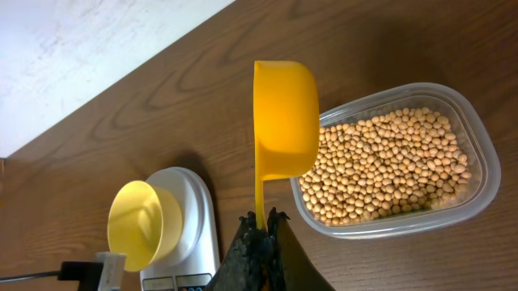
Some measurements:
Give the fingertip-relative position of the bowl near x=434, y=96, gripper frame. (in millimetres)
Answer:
To get to the bowl near x=434, y=96: 147 mm right, 17 mm up and 143 mm forward.
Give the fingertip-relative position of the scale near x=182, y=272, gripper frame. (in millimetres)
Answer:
To get to the scale: 106 mm left, 248 mm down and 189 mm forward.
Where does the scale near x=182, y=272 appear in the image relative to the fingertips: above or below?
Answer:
The scale near x=182, y=272 appears below the fingertips in the image.
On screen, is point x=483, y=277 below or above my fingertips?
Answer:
Point x=483, y=277 appears below the fingertips in the picture.
